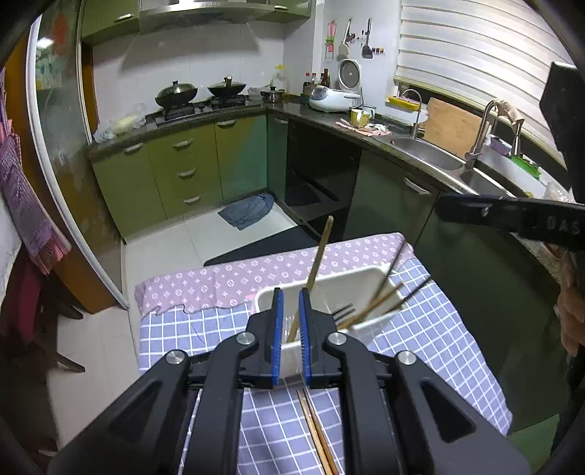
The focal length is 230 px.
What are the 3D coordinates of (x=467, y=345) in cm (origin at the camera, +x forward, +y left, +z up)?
(30.0, -34.6, -20.6)

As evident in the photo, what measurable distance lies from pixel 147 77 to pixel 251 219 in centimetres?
151.8

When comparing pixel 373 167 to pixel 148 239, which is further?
pixel 148 239

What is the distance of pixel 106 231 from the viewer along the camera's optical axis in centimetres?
112.6

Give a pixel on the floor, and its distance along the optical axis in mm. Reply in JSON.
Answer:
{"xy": [210, 236], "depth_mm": 1588}

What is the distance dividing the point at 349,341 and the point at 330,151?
1.160 meters

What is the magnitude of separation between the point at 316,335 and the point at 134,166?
1.568 metres

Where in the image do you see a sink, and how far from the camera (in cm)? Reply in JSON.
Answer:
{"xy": [428, 150], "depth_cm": 89.5}

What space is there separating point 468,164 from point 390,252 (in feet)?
2.743

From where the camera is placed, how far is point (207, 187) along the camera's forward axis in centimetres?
160.1

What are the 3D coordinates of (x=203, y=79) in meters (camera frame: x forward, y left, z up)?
(1.447, 0.736, 1.368)

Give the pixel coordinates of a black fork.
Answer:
(344,311)

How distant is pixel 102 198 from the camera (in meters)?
1.149

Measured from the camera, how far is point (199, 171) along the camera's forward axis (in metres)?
1.473

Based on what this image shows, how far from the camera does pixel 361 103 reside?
1.317 m

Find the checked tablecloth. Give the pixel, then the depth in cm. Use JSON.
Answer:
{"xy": [431, 340], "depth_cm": 32.1}

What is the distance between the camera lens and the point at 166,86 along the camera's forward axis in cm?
130.6

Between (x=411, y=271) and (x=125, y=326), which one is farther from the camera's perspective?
(x=125, y=326)

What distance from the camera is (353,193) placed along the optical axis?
1.081m

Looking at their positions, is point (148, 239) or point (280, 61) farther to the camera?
point (280, 61)

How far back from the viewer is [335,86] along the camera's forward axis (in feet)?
4.730

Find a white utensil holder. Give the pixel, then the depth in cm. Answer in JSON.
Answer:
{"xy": [360, 280], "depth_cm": 24.6}

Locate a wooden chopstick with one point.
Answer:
[319,256]
